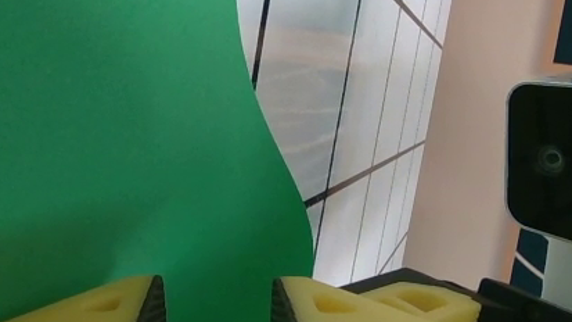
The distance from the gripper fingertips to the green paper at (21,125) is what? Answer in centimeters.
4.5 cm.
